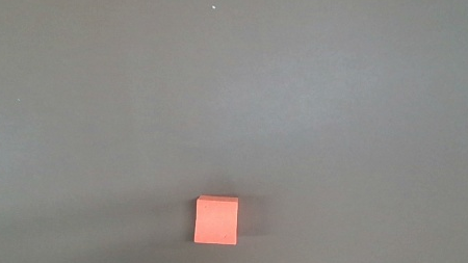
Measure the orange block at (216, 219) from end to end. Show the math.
Actual size ≈ 6.7 cm
Edges: (215, 243), (217, 197)
Apparent size = sqrt((217 - 215)^2 + (243 - 197)^2) = 46 px
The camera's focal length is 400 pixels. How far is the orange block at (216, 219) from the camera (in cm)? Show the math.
Distance = focal length * actual size / apparent size = 400 * 6.7 / 46 = 58.3 cm
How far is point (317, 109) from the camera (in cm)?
63.2
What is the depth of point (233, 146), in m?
0.64
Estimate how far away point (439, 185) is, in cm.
63.5
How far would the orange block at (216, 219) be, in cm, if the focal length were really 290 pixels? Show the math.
Distance = focal length * actual size / apparent size = 290 * 6.7 / 46 = 42.2 cm
